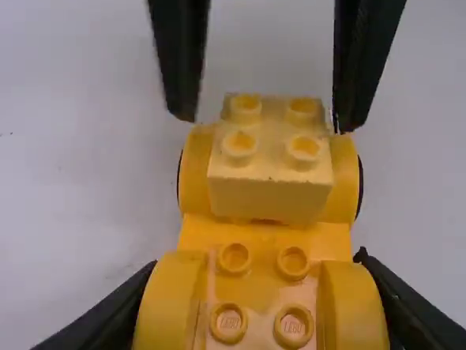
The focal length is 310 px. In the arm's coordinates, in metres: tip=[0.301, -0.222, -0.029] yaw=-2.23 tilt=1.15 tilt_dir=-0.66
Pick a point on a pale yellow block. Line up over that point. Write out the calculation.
Pale yellow block: pixel (273, 196)
Where the gripper would land: (261, 275)
Gap right in the image ~ 0.004 m
Gap up in the image ~ 0.012 m
Image right, in the arm's axes = (cos(yaw), sin(yaw)) = (cos(-2.23), sin(-2.23)) = (-0.612, -0.790)
Image up, in the arm's axes = (-sin(yaw), cos(yaw)) = (0.790, -0.612)
Move = gap right * image right + gap up * image up = 0.004 * (-0.612, -0.790) + 0.012 * (0.790, -0.612) = (0.007, -0.011) m
Goal = tip + move = (0.301, -0.222) + (0.007, -0.011) = (0.308, -0.233) m
Distance to move = sqrt(0.007**2 + (-0.011)**2) = 0.013 m
Already lined up (within 0.02 m)? 0.013 < 0.02, so yes
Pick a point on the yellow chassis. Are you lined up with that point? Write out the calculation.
Yellow chassis: pixel (264, 238)
Where the gripper would land: (261, 275)
Gap right in the image ~ 0.001 m
Gap up in the image ~ 0.007 m
Image right, in the arm's axes = (cos(yaw), sin(yaw)) = (cos(-2.23), sin(-2.23)) = (-0.612, -0.790)
Image up, in the arm's axes = (-sin(yaw), cos(yaw)) = (0.790, -0.612)
Move = gap right * image right + gap up * image up = 0.001 * (-0.612, -0.790) + 0.007 * (0.790, -0.612) = (0.005, -0.005) m
Goal = tip + move = (0.301, -0.222) + (0.005, -0.005) = (0.306, -0.227) m
Distance to move = sqrt(0.005**2 + (-0.005)**2) = 0.007 m
Lined up (within 0.02 m)? 0.007 < 0.02, so yes
